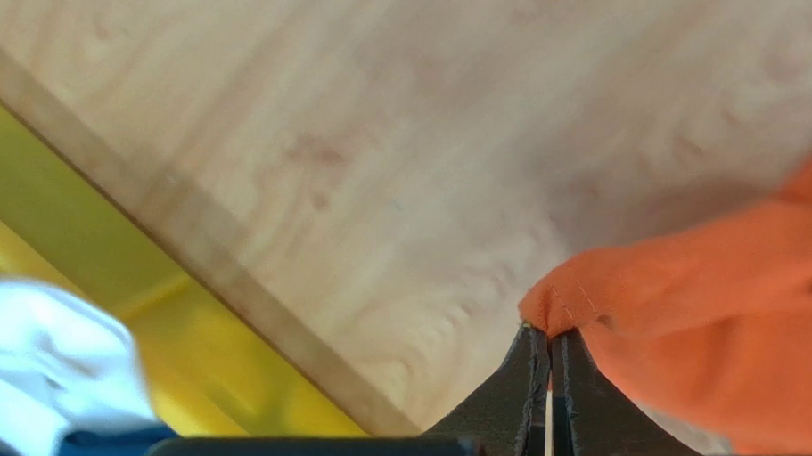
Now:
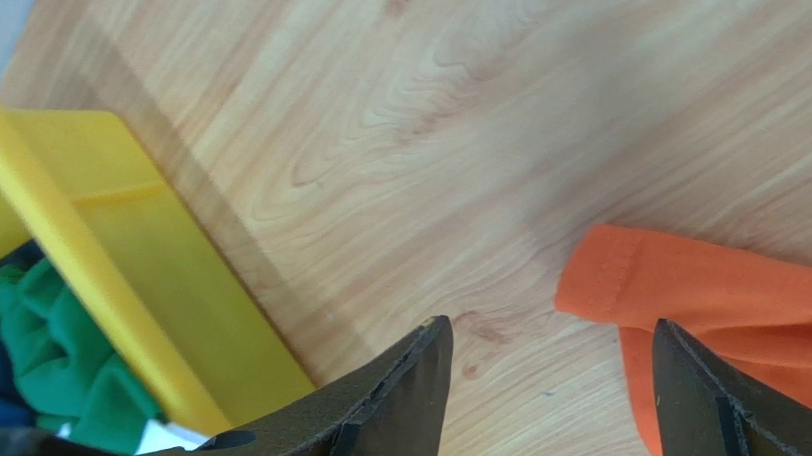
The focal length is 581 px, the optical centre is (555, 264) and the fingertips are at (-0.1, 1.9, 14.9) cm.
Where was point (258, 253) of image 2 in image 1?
[82, 128]
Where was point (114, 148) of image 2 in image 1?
out of view
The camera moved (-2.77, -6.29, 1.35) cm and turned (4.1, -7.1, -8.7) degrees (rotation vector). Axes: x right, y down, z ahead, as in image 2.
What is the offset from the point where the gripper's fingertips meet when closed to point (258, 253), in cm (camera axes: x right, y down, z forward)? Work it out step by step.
In image 1: (82, 128)
Lens distortion: small
Corrected for the turn = (82, 128) rotated by (-4.1, 7.1, 8.7) degrees = (217, 123)
Disparity in y = 123 − 253 = -130 px
Pixels from centre = 123 − 264 = -141 px
Depth = (focal length × move down − pixels from centre × move ahead) ÷ disparity = (581 × (-6.29) − (-141) × 1.35) ÷ (-130) = (-3654.49 − (-190.35)) ÷ (-130) = -3464.14 ÷ (-130) = 26.6 cm
Right of the camera = (x − centre x) × depth ÷ focal length = (258 − 555) × 26.6 ÷ 581 = -13.6 cm
Down from the camera = (y − centre y) × depth ÷ focal length = (253 − 264) × 26.6 ÷ 581 = -0.5 cm
Offset = (right, down, depth) − fingertips = (-13.6, -0.5, 26.6) − (-0.1, 1.9, 14.9) = (-13.5, -2.4, 11.7) cm
Would closing now pinch that exact spot? no
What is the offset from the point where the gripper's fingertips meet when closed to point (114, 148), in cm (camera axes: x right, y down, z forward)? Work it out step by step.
In image 1: out of view, so can't triangulate
Depth by eye ≈ 25.1 cm
Right of the camera ≈ -19.3 cm
Down from the camera ≈ -5.1 cm
Offset = (right, down, depth) − fingertips = (-19.3, -5.1, 25.1) − (-0.1, 1.9, 14.9) = (-19.2, -7.0, 10.2) cm
Would closing now pinch that exact spot? no
